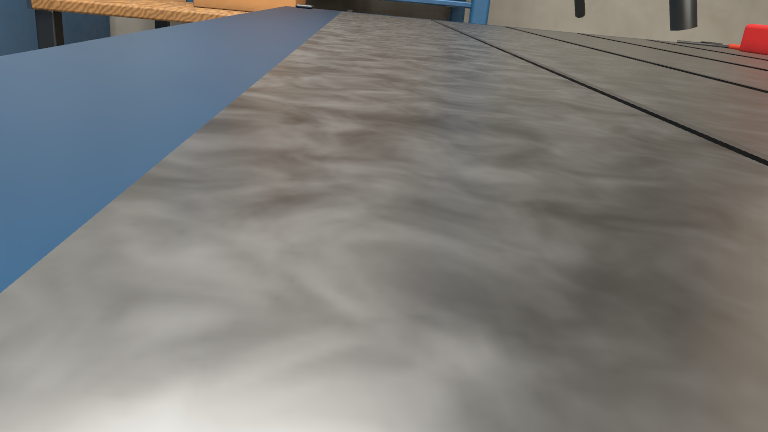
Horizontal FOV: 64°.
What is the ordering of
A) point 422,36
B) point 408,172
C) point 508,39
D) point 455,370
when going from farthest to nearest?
point 508,39, point 422,36, point 408,172, point 455,370

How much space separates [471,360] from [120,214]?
0.13 m

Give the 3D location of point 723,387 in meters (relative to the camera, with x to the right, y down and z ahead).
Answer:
(0.078, 0.039, 0.141)

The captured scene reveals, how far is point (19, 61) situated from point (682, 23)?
619 mm

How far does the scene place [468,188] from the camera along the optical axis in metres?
0.27

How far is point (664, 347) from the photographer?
156mm

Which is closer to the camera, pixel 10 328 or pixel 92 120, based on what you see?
pixel 10 328

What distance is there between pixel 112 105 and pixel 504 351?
35.2 cm

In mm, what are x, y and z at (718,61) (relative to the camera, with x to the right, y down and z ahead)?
(761, -351, 1402)

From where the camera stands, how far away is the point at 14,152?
0.29m

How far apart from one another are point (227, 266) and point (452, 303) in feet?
0.21

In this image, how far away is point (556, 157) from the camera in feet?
1.13

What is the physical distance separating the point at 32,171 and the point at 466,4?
3.39 metres

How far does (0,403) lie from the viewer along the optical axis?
4.50 inches

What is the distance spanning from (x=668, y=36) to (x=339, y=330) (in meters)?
4.89

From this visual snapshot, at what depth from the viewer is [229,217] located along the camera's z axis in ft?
0.70

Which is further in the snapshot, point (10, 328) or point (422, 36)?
point (422, 36)

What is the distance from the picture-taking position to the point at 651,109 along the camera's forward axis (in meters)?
0.54

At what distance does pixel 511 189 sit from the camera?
0.910 ft

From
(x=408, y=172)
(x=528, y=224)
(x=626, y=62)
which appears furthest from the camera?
(x=626, y=62)

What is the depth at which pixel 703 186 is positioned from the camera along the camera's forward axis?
0.31 m

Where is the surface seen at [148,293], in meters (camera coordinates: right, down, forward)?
(-0.060, 0.020, 0.158)

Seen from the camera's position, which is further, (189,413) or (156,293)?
(156,293)
